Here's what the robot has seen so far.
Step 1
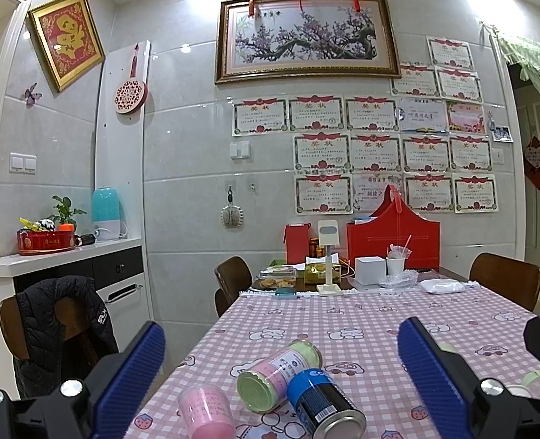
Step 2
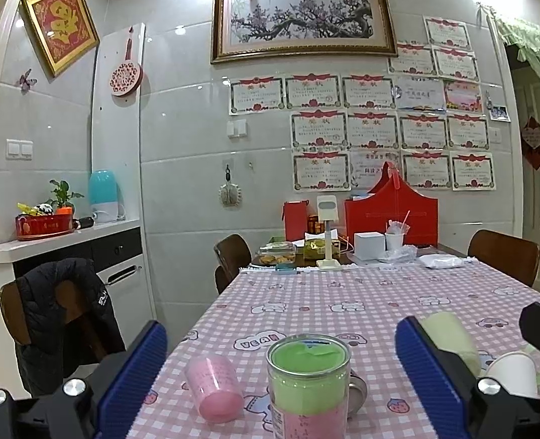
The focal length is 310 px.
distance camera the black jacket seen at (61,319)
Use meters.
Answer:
It's roughly 0.78 metres from the lens.
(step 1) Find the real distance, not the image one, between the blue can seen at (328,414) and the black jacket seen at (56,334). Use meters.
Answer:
Around 0.89 metres, point to point.
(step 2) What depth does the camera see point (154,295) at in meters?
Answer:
Its depth is about 1.66 metres.
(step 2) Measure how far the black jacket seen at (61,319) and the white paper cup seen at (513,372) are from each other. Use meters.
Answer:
I get 1.10 metres.
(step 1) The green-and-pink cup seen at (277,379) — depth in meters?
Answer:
It's roughly 0.37 metres from the lens.
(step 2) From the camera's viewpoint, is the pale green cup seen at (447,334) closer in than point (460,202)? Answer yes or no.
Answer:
yes
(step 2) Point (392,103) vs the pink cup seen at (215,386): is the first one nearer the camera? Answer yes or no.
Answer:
no
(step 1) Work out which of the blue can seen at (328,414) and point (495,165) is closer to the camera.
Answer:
It looks like the blue can seen at (328,414) is nearer.
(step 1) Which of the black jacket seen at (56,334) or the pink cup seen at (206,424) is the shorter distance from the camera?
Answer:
It looks like the pink cup is nearer.
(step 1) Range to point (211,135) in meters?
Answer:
Point (211,135) sits about 1.56 metres away.
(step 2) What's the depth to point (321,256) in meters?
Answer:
1.11 metres from the camera.
